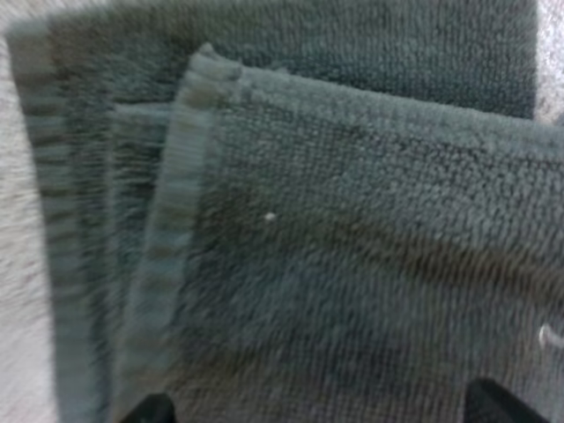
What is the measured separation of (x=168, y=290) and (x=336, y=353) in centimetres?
4.1

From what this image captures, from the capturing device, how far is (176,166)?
12.6 cm

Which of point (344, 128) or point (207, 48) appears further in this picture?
point (207, 48)

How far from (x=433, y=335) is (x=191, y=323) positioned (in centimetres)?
5.5

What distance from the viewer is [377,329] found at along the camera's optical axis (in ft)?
0.398

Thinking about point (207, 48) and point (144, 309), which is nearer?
point (144, 309)

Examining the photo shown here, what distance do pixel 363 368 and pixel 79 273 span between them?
107 mm

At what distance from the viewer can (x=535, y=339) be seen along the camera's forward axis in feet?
0.404

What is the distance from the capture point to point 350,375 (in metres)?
0.122

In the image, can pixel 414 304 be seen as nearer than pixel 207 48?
Yes

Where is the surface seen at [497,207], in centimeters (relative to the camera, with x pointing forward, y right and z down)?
(12.0, 4.5, -0.3)

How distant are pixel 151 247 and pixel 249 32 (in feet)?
0.263

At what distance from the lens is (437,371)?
0.122 metres

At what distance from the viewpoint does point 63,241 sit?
0.585 feet

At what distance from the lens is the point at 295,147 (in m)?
0.124

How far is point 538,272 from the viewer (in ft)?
0.396

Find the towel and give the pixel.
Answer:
(352, 264)

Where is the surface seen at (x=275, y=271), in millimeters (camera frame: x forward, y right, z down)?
(126, -4, 12)
